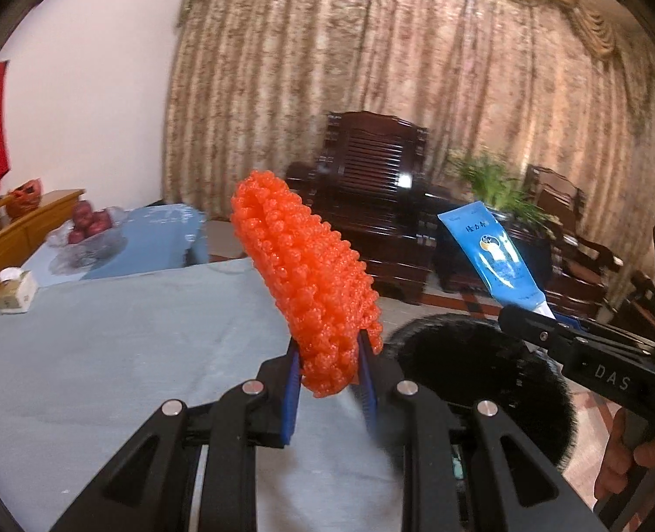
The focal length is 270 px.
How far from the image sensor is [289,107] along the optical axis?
1.816 m

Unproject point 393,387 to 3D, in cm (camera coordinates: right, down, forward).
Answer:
(2.1, 3.8, 7.7)

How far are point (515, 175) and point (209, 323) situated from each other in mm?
2248

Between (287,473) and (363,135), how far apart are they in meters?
1.875

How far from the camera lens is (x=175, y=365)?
0.292 m

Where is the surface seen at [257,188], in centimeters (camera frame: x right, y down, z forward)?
(-3.5, -3.9, 12.8)

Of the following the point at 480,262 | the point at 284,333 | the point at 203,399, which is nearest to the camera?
the point at 480,262

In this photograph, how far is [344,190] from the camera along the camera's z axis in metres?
1.759

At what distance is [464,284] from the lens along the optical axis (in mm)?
1507

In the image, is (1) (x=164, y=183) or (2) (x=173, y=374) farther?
(1) (x=164, y=183)

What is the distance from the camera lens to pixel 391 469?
0.199 metres

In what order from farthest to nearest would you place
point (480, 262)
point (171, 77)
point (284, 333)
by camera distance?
point (171, 77)
point (284, 333)
point (480, 262)

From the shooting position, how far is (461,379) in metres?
0.424

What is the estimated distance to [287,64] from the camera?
1.651 m

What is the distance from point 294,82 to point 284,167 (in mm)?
717

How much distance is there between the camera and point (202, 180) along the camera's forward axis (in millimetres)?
2099

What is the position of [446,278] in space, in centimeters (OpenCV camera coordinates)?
(74.2, 7.5, 155.1)

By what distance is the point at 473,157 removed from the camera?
58.95 inches

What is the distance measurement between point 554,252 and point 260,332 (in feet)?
5.757

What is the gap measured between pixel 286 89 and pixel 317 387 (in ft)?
7.257

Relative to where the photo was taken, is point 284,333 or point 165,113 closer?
point 284,333

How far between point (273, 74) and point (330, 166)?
3.156 ft
